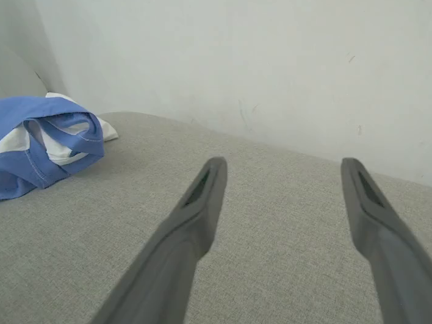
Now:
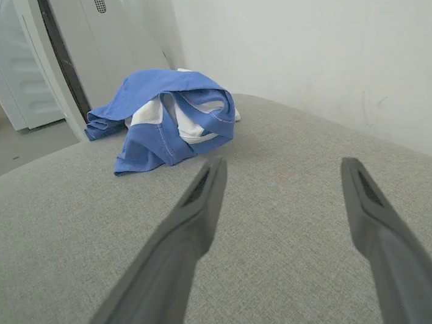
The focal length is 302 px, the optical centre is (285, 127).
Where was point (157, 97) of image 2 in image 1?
[21, 124]
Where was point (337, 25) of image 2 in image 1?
[208, 43]
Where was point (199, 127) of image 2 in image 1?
[67, 149]
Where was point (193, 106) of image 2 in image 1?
[61, 129]
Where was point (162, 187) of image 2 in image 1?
[34, 209]
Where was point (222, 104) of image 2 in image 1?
[88, 125]
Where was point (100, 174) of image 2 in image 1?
out of view
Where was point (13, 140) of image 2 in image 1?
out of view
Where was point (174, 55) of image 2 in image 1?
[49, 75]
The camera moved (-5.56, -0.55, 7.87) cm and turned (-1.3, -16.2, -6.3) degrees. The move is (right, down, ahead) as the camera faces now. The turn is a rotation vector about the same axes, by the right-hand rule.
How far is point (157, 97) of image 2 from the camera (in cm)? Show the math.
Same point in image 1: (21, 124)
Lens distortion: too large to triangulate
Estimated depth ≈ 36.7 cm
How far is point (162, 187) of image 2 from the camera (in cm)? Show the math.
Same point in image 1: (34, 209)
Lens distortion: too large to triangulate
Estimated depth ≈ 32.1 cm
